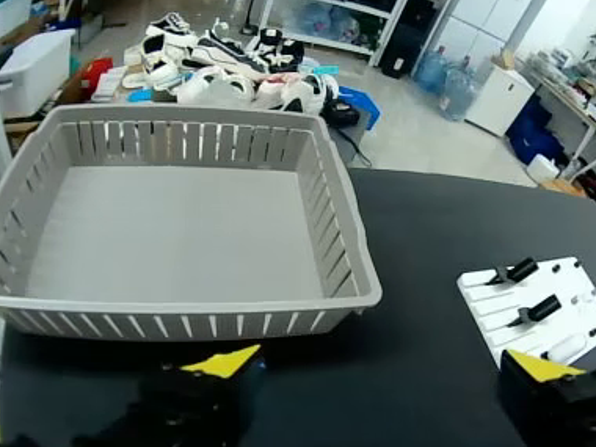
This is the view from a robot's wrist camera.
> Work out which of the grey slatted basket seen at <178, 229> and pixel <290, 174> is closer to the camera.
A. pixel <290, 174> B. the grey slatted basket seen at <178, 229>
B
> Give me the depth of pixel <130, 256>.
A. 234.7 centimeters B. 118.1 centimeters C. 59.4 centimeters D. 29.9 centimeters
D
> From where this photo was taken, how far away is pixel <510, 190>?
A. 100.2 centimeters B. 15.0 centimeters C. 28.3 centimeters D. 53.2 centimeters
D
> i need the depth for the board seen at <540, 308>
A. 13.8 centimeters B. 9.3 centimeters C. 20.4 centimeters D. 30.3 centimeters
D
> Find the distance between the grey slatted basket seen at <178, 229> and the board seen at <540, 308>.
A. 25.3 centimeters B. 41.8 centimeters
B
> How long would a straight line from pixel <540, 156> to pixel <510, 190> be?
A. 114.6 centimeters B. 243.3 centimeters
B
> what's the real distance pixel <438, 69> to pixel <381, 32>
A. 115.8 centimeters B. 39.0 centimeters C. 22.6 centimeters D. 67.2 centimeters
D
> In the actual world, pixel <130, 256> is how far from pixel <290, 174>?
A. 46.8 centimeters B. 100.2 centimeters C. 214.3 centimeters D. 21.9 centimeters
D
